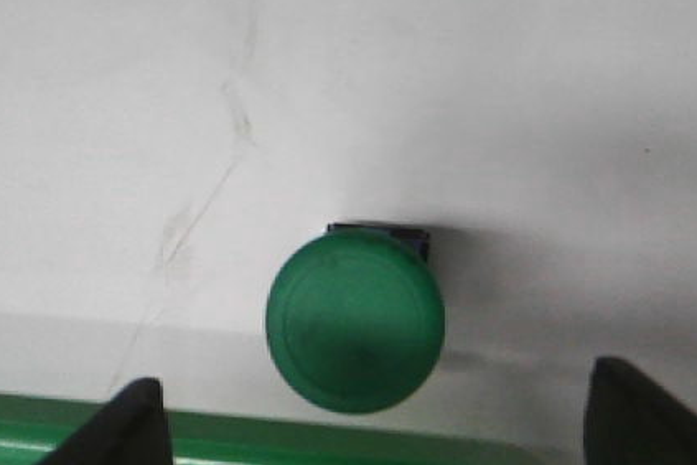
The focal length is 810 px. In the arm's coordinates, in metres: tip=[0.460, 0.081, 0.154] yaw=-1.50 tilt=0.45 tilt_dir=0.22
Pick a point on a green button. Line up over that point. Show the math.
Green button: pixel (353, 319)
Going straight down, the gripper lands at: (406, 382)
Error right in the picture: about -0.011 m
Error up in the picture: about 0.013 m
Picture right, in the arm's axes = (cos(yaw), sin(yaw)) = (cos(-1.50), sin(-1.50)) = (0.071, -0.997)
Picture up, in the arm's axes = (-sin(yaw), cos(yaw)) = (0.997, 0.071)
Move = error right * picture right + error up * picture up = -0.011 * (0.071, -0.997) + 0.013 * (0.997, 0.071) = (0.012, 0.012) m
Target = tip + move = (0.460, 0.081) + (0.012, 0.012) = (0.472, 0.093) m
Distance to move = sqrt(0.012^2 + 0.012^2) = 0.017 m
Lined up before moving (within 0.02 m)? 0.017 < 0.02, so yes
